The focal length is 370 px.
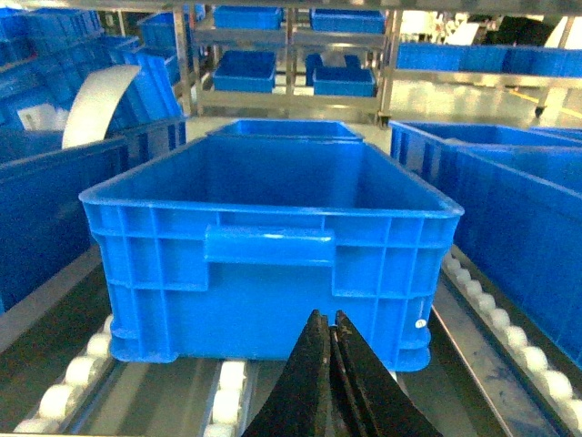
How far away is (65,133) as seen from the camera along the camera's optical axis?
2.022 feet

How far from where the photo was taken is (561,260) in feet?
1.28

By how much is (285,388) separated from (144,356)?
1.023 ft

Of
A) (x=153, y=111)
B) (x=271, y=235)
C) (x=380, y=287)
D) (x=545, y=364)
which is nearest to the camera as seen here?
(x=271, y=235)

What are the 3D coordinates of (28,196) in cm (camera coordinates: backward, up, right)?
(-41.5, 3.7, -30.7)

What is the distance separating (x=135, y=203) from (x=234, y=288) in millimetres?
104

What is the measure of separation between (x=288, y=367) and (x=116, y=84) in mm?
654

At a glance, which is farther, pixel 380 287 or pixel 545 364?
pixel 545 364

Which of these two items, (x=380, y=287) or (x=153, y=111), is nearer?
(x=380, y=287)

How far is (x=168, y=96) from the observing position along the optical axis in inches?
37.68

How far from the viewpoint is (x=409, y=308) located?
0.32 m

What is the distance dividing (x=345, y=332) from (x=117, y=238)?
0.859ft

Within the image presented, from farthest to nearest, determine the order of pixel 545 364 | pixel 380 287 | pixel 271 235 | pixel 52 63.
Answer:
pixel 52 63 → pixel 545 364 → pixel 380 287 → pixel 271 235

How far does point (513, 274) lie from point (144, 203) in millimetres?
447

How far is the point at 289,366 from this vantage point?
0.248ft

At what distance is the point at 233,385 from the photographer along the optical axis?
0.34m

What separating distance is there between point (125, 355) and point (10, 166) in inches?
9.23

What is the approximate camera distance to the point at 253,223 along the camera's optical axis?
0.939 feet

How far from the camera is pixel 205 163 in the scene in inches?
25.99

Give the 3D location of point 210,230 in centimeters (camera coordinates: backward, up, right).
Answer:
(-28.2, -0.2, -6.8)

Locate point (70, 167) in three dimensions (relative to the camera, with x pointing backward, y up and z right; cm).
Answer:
(-49.1, 8.3, -30.7)

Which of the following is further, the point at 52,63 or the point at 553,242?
the point at 52,63

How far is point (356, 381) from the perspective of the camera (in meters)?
0.07
